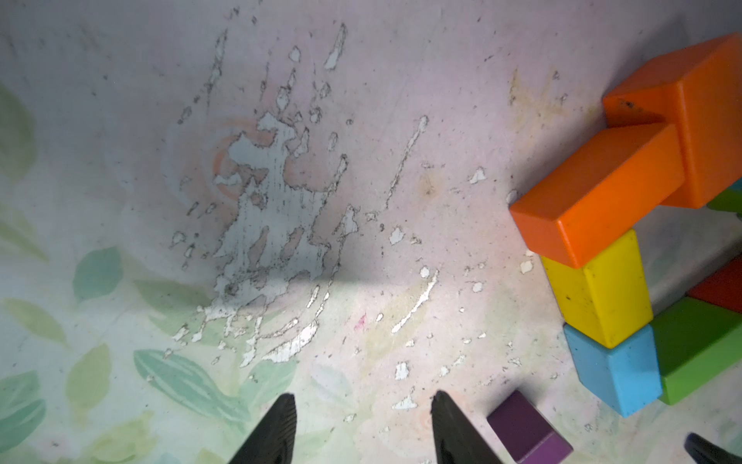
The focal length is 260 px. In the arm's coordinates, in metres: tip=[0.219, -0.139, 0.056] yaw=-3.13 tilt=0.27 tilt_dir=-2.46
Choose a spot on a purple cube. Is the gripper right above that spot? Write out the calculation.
Purple cube: pixel (534, 443)
Where the gripper would land: (348, 320)
Offset right in the image ≈ 0.102 m
Offset up in the image ≈ -0.072 m
Image right, in the arm's axes = (cos(yaw), sin(yaw)) = (cos(-3.13), sin(-3.13)) = (-1.000, -0.012)
Image up, in the arm's axes = (-sin(yaw), cos(yaw)) = (0.012, -1.000)
Move = offset right · image right + offset up · image up = 0.102 · (-1.000, -0.012) + (-0.072) · (0.012, -1.000) = (-0.103, 0.071) m
Target = tip + move = (0.219, -0.139) + (-0.103, 0.071) = (0.116, -0.068) m
Distance to move = √((-0.103)² + 0.071²) = 0.125 m
Lined up (within 0.02 m)? 0.125 ≥ 0.02, so no
